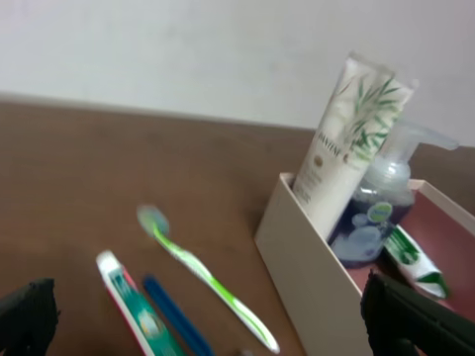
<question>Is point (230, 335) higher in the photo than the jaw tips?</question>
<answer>No.</answer>
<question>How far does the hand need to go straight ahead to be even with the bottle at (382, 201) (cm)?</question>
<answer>About 19.2 centimeters.</answer>
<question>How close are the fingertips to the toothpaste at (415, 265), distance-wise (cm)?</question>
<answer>About 30.6 centimeters.</answer>
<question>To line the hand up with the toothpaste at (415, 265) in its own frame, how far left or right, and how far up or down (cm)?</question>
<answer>20.8 centimeters to the right, 14.2 centimeters down.</answer>
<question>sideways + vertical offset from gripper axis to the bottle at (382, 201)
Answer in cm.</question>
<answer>16.9 centimeters to the right, 8.0 centimeters down.</answer>
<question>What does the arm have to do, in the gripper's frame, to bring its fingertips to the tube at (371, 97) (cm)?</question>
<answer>12.2 centimeters to the right, 2.3 centimeters up, 16.4 centimeters forward.</answer>
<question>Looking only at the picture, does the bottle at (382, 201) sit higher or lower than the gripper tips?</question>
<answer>Higher.</answer>
